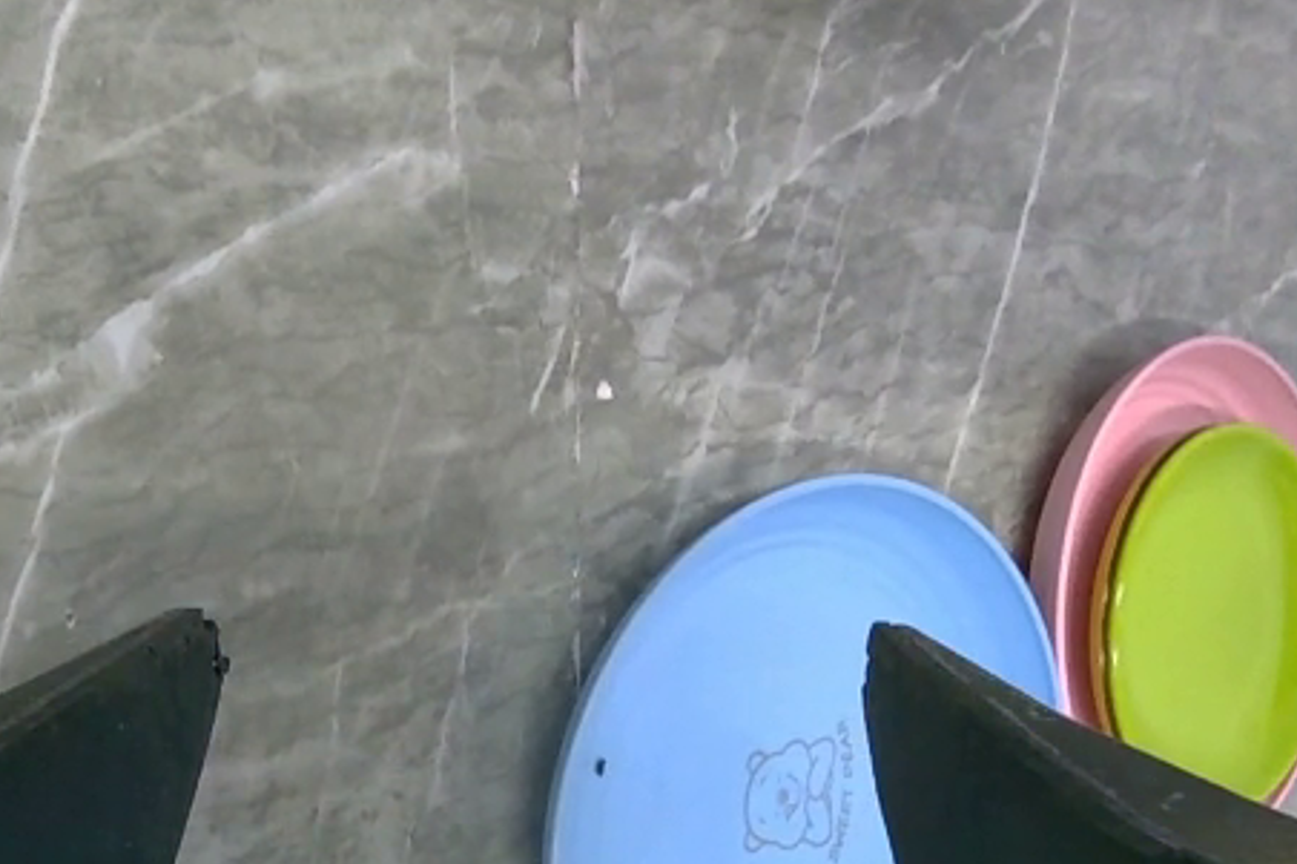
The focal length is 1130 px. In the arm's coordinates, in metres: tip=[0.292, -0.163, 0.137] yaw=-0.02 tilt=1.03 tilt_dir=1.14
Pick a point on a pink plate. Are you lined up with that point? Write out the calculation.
Pink plate: pixel (1215, 380)
Spot straight below the gripper: (253, 594)
Offset right in the picture ≈ 0.362 m
Offset up in the picture ≈ 0.078 m
Picture right, in the arm's axes = (cos(yaw), sin(yaw)) = (cos(-0.02), sin(-0.02)) = (1.000, -0.020)
Picture up, in the arm's axes = (-sin(yaw), cos(yaw)) = (0.020, 1.000)
Move = offset right × picture right + offset up × picture up = 0.362 × (1.000, -0.020) + 0.078 × (0.020, 1.000) = (0.364, 0.071) m
Target = tip + move = (0.292, -0.163) + (0.364, 0.071) = (0.656, -0.092) m
Distance to move = √(0.364² + 0.071²) = 0.371 m
Lined up (within 0.02 m)? 0.371 ≥ 0.02, so no
